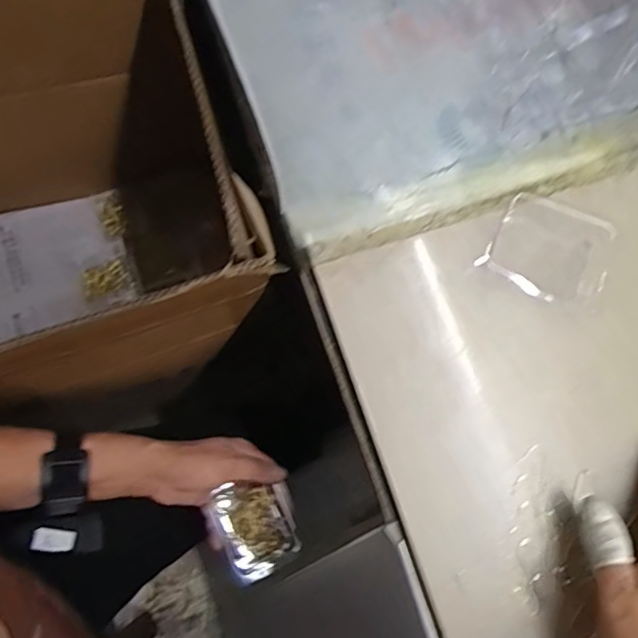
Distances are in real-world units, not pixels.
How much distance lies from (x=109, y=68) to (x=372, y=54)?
0.327m

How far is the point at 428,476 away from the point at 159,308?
0.749 feet

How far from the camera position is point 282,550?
518 mm

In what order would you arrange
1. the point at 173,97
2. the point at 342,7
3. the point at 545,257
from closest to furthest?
the point at 545,257 < the point at 342,7 < the point at 173,97

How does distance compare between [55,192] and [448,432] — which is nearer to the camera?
[448,432]

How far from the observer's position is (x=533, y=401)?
380 millimetres

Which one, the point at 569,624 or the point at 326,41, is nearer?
the point at 569,624

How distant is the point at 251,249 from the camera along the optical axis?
0.424 m

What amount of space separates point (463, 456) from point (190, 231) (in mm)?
561

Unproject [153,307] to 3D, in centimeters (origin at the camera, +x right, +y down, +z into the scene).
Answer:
(-12.2, -0.9, 41.5)

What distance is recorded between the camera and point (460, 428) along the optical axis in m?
0.375

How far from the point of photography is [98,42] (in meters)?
0.571

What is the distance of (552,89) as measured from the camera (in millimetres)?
436

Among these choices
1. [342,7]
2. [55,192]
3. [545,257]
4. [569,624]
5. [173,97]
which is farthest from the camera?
[55,192]

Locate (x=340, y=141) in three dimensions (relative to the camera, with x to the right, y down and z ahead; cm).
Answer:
(1.7, -13.4, 42.7)

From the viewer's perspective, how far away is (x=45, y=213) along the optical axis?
81.1cm

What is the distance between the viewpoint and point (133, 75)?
635mm

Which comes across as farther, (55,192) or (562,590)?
(55,192)

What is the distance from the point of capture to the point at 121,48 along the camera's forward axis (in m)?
0.589

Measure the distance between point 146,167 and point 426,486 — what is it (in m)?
0.626

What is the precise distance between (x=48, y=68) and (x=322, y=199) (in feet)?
1.243

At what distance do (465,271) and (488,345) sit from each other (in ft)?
0.180

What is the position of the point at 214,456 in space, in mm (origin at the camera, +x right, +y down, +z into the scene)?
(-91, 120, 489)
